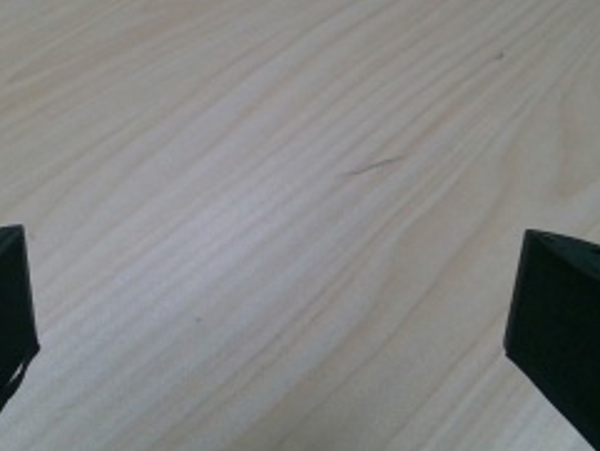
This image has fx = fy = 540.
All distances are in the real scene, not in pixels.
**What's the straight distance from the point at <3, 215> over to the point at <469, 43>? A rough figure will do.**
21 cm

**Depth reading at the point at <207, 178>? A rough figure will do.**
20 cm

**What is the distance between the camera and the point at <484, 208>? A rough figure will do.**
20 cm

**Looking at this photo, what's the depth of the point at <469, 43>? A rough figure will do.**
25 cm

